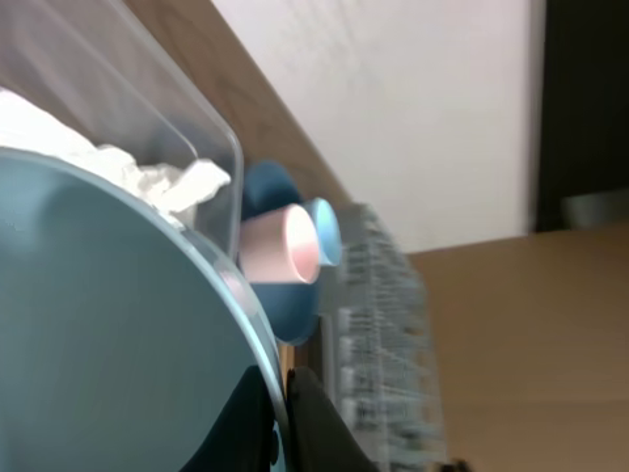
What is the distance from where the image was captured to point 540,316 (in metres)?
1.067

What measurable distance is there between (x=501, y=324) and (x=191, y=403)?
1106 mm

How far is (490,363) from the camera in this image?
3.524 feet

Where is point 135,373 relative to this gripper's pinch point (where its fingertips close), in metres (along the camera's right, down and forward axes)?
(-0.046, 0.008, 0.031)

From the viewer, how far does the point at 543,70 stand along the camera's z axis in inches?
25.07

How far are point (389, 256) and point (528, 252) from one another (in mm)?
499

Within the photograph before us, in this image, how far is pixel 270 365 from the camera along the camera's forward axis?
76 mm

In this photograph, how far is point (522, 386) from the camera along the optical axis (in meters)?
1.031

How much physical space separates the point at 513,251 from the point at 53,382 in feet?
3.862

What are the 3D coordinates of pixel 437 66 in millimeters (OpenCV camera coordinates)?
(173, -242, 621)

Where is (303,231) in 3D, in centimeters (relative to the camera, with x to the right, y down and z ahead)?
(-1.3, -0.5, 43.9)

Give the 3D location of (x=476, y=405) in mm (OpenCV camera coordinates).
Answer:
(386, 409, 1052)

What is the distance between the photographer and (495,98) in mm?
686

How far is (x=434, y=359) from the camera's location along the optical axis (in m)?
1.126

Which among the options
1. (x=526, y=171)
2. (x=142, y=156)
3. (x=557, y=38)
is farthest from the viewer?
(x=526, y=171)

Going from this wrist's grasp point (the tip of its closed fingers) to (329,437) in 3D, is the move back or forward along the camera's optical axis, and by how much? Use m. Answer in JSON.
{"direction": "back", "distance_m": 0.032}

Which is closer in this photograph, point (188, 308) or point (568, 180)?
point (188, 308)

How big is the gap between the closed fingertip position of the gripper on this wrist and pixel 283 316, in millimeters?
398

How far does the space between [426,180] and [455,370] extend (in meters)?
0.510

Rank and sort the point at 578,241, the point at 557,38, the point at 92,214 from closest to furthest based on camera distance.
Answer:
the point at 92,214, the point at 557,38, the point at 578,241

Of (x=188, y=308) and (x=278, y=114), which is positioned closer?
(x=188, y=308)

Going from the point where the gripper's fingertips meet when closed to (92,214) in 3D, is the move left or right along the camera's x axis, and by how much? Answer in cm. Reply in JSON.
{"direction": "left", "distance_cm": 5.1}

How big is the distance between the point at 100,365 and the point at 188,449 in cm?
3.7

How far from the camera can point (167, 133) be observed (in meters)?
0.294

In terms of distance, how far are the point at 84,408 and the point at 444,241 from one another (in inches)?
44.83

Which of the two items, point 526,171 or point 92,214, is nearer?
point 92,214

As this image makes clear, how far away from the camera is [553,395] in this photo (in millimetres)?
998
